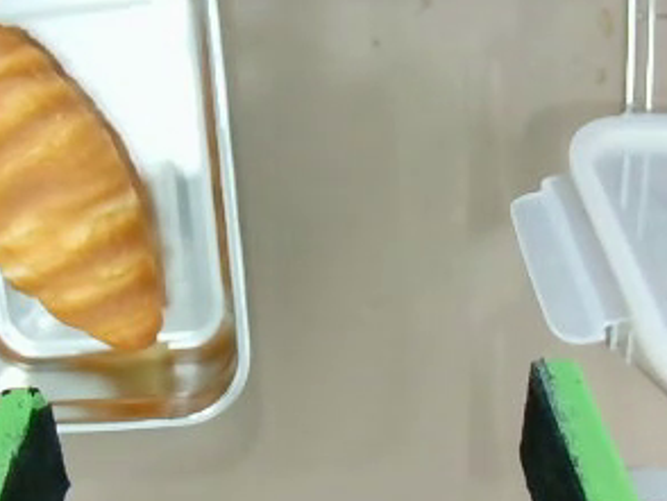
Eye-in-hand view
- distance from camera to the spot at column 51, row 479? Reply in plain English.
- 4.9 inches or so.
- distance from camera to the spot at column 100, row 411? Reply in plain English.
- 13.0 inches or so.
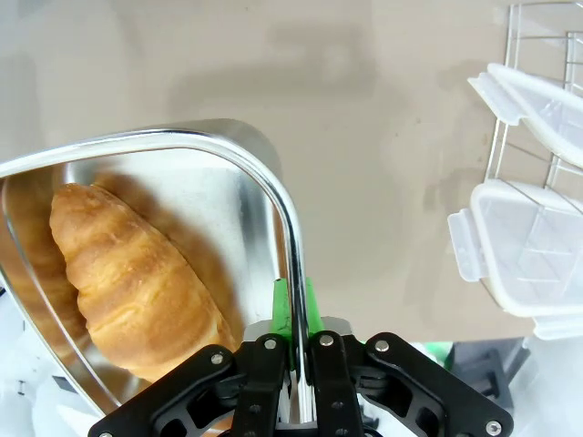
- distance from camera to the spot at column 457, row 125? Reply in plain English.
- 11.6 inches or so.
- distance from camera to the spot at column 111, row 17? Reply in plain English.
- 10.2 inches or so.
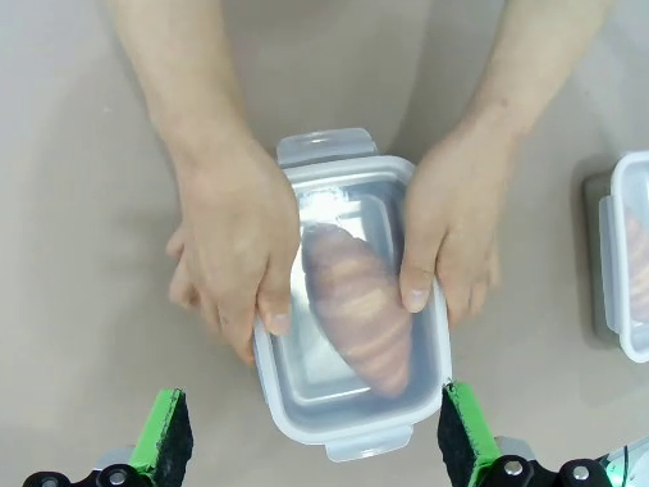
- distance from camera to the spot at column 599, row 181? Reply in plain English.
- 14.8 inches or so.
- distance from camera to the spot at column 448, row 118? Reply in plain English.
- 14.9 inches or so.
